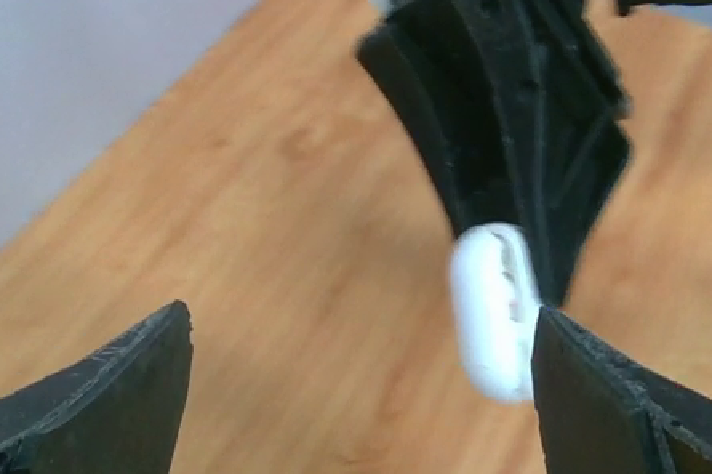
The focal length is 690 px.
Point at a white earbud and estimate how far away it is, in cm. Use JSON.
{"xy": [493, 289], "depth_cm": 24.9}
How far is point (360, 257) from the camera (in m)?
0.570
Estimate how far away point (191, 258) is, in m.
0.566
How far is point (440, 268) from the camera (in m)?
0.565
